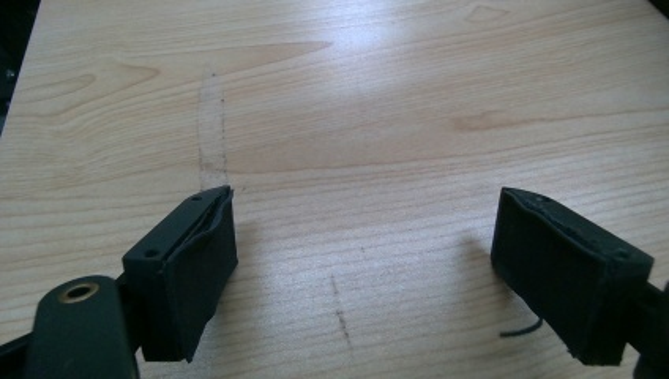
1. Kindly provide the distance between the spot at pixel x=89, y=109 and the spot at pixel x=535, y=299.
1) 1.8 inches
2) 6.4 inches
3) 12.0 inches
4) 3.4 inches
2)
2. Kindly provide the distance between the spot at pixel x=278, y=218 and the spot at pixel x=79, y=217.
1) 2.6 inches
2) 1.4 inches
1)
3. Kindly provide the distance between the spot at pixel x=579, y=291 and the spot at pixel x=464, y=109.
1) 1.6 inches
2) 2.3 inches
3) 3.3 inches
3)
